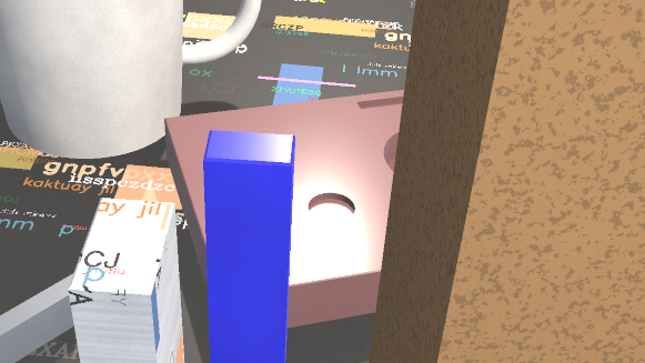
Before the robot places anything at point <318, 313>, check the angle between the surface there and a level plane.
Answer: approx. 90°
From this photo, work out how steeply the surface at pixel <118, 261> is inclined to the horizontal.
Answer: approx. 0°
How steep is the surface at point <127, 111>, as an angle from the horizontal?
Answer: approx. 86°
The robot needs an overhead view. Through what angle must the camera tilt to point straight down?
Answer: approx. 53°
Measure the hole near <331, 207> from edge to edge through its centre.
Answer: approx. 2 cm
